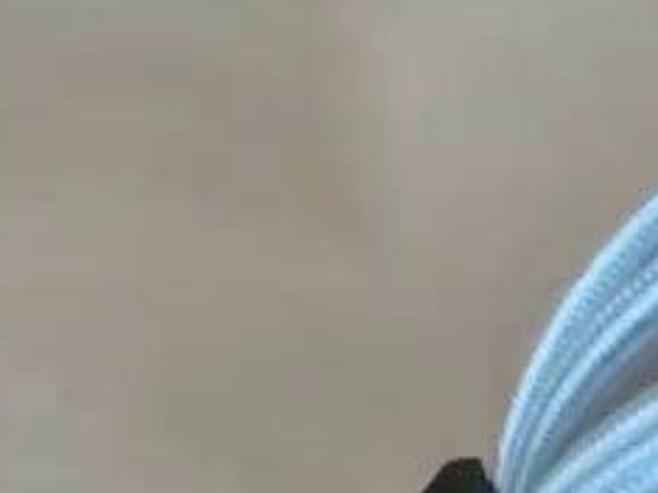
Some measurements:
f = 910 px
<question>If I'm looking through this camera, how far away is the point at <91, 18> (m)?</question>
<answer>0.156</answer>
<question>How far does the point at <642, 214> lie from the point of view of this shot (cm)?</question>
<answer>10.2</answer>
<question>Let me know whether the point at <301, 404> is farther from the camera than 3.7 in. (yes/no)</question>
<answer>Yes.</answer>
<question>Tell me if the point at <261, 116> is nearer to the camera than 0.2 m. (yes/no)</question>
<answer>Yes.</answer>
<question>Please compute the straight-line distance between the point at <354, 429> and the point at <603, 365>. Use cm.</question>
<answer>5.3</answer>
